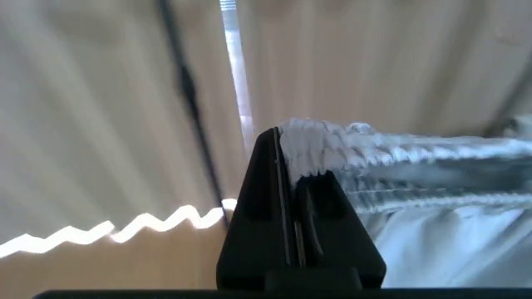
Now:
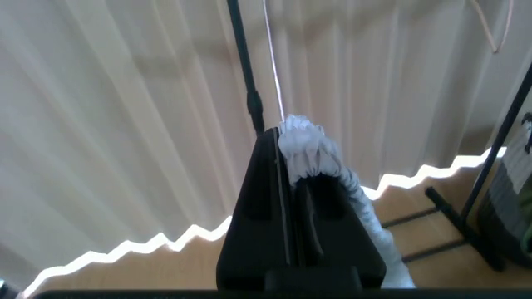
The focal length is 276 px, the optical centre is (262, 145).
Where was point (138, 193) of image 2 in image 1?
[71, 178]
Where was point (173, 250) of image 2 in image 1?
[115, 241]
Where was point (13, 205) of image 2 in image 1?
out of view
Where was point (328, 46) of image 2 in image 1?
[297, 21]
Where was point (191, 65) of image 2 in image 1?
[124, 29]
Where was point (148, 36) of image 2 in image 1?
out of view
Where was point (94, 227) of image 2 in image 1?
[21, 213]
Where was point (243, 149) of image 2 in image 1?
[195, 135]
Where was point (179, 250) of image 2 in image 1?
[122, 241]
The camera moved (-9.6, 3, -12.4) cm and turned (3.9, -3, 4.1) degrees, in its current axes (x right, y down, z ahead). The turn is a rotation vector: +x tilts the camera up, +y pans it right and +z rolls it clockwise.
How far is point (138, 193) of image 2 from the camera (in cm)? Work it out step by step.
In image 1: (71, 178)
Lens distortion: small
Without the rotation = (71, 178) rotated by (-3.9, 3, -4.1) degrees = (93, 209)
Shift in x = 93 - 138 = -45 px
Pixels from centre = 93 - 262 = -169 px
Depth = (focal length * move right - pixels from centre * move ahead) / shift = (276 * (-9.6) - (-169) * (-12.4)) / (-45) = (-2649.6 - 2095.6) / (-45) = -4745.2 / (-45) = 105.4 cm
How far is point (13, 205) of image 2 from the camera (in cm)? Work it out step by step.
In image 1: out of view, so can't triangulate
Estimated depth: about 100.0 cm
